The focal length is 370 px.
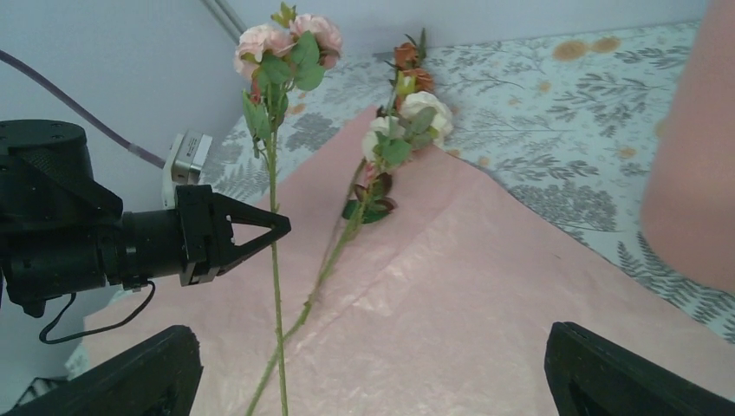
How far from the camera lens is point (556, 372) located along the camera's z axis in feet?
0.305

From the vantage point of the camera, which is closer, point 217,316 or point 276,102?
point 276,102

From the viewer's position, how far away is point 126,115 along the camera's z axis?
65.1 centimetres

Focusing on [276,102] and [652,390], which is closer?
[652,390]

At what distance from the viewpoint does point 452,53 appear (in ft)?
1.928

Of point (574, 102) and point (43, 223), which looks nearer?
point (43, 223)

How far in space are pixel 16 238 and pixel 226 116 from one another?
605 mm

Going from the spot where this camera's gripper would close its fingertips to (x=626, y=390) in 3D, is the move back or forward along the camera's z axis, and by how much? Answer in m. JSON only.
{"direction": "back", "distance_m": 0.028}

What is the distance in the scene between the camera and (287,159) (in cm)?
63.2

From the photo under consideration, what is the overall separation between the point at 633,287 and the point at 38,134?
46.0cm

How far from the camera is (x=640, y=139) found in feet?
1.240

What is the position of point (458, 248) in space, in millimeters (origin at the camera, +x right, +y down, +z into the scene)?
(96, 40, 400)

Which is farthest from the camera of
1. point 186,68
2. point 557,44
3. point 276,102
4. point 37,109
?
point 186,68

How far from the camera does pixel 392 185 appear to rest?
49.0cm

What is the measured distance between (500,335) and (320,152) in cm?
39.1

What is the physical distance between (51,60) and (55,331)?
435 millimetres

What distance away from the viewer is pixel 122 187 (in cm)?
65.9

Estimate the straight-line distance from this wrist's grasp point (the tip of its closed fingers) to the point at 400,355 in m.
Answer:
0.295

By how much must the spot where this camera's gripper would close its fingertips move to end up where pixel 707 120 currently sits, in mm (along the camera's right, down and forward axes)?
(177, -82, 99)

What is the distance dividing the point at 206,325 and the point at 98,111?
414 millimetres

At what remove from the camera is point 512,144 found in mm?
445

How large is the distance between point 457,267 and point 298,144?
1.227 feet

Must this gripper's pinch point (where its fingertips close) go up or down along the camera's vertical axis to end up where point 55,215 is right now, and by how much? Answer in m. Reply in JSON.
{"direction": "up", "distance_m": 0.031}

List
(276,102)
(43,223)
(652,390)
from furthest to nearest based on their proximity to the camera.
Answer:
(276,102) > (43,223) > (652,390)

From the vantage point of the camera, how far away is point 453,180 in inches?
17.42

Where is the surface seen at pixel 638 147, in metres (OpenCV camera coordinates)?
(0.274, -0.065, 0.375)

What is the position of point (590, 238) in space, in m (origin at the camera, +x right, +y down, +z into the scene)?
(0.209, 0.026, 0.349)
